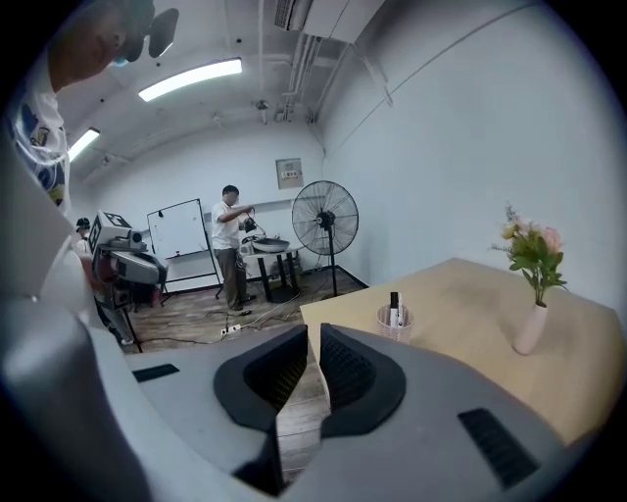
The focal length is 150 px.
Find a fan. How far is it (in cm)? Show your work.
Location: (325, 217)
Opposite edges: (308, 249), (358, 218)
Span in pixels = √((358 - 308)² + (249 - 218)²) = 59 px
Physical span ≈ 63.1 cm
Depth = focal length · physical span / span in pixels = 150 · 63.1 / 59 = 160.4 cm
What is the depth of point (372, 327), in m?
0.385
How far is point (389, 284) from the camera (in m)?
0.611
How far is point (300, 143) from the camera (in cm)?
246.4
